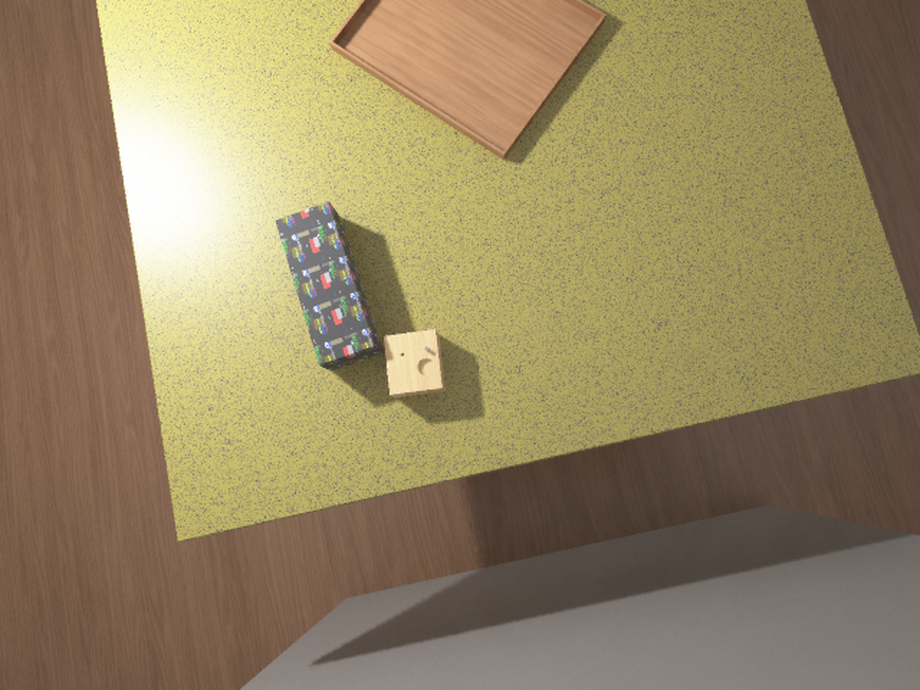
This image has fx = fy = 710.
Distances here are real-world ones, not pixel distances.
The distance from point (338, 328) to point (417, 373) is 115 mm.
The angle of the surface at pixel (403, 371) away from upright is 90 degrees.
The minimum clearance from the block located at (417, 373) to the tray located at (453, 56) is 260 mm.
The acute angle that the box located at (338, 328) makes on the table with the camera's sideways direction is 71 degrees.
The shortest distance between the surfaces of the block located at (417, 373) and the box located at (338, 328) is 9 mm.
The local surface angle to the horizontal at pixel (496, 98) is 0 degrees.
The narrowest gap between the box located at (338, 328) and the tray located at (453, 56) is 194 mm.
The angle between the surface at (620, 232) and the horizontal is 0 degrees.
